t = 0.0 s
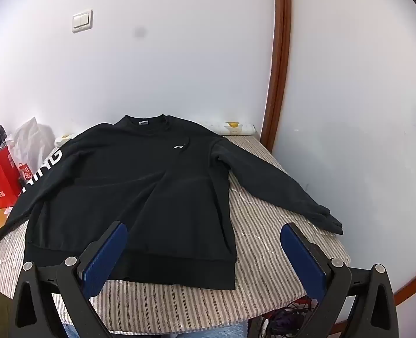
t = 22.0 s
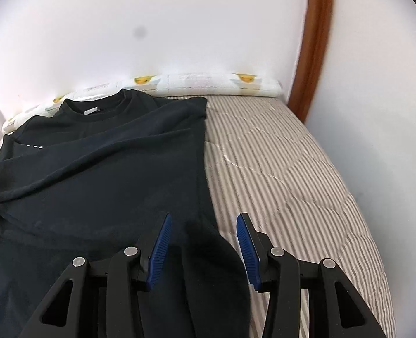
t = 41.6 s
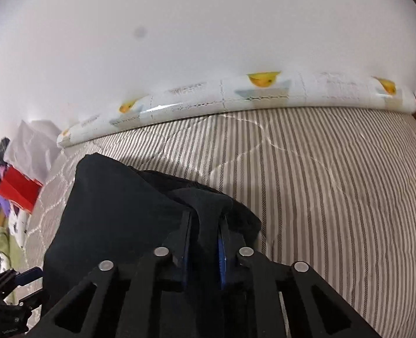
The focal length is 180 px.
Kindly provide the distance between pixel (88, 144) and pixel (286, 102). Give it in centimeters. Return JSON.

{"answer_cm": 44.0}

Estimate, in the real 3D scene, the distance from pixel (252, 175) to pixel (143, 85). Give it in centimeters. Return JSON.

{"answer_cm": 23.0}

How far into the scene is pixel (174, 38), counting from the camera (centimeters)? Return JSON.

{"answer_cm": 20.2}

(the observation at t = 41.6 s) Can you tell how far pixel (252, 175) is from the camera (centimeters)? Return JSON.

{"answer_cm": 21.4}

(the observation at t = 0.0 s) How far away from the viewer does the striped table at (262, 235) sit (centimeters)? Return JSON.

{"answer_cm": 35.0}

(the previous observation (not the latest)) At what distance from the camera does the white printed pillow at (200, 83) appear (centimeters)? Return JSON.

{"answer_cm": 38.1}

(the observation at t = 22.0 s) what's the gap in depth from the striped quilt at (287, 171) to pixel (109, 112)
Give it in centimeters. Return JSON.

{"answer_cm": 4.9}

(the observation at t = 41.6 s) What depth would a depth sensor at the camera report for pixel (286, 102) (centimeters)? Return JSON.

{"answer_cm": 24.6}

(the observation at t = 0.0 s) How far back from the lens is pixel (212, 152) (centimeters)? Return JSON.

{"answer_cm": 55.0}

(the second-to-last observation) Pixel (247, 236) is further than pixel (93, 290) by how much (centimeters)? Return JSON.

{"answer_cm": 3.8}

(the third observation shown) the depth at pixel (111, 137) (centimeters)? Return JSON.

{"answer_cm": 35.7}

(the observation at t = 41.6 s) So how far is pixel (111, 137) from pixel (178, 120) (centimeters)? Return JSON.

{"answer_cm": 16.6}

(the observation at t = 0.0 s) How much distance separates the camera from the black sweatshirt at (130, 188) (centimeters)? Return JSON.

{"answer_cm": 40.3}

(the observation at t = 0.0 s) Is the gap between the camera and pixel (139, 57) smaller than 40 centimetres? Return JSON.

{"answer": false}

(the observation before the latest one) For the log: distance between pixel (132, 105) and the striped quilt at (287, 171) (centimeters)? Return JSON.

{"answer_cm": 31.1}

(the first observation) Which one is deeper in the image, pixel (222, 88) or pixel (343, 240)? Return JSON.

{"answer": "pixel (222, 88)"}

